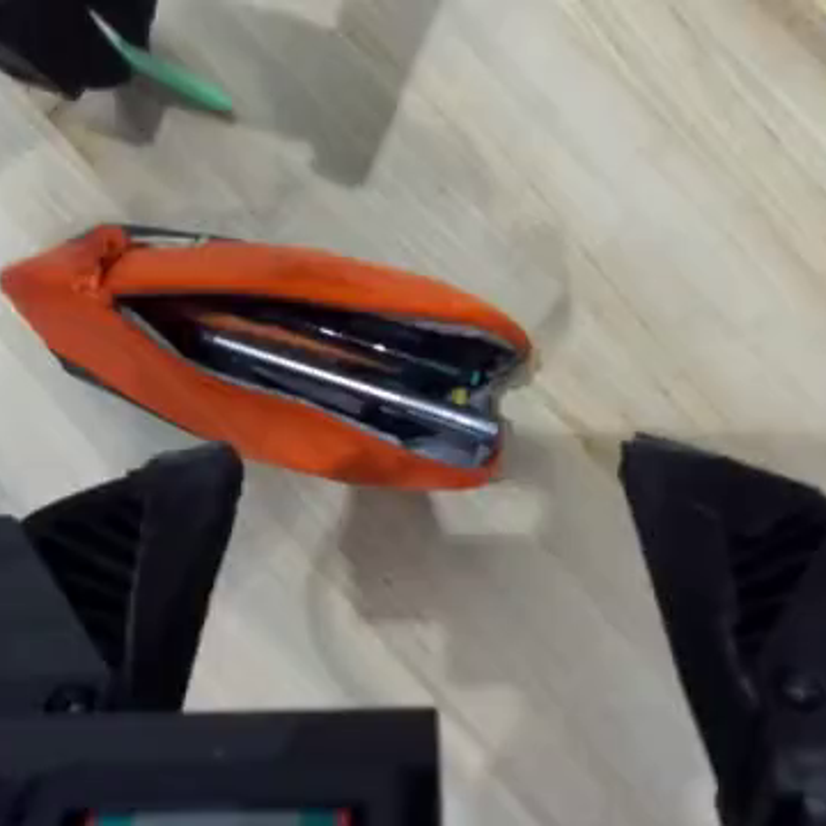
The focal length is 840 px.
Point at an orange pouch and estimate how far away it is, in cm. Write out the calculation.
Position in the image: (239, 333)
Opposite edges: (3, 290), (494, 404)
Size in pixels = sqrt((494 - 3)^2 + (404 - 290)^2) = 504 px
True size: about 21.9 cm
Depth = focal length * true size / size in pixels = 840 * 21.9 / 504 = 36.5 cm
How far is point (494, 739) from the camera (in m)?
0.40
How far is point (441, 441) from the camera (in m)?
0.36
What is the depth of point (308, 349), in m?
0.38
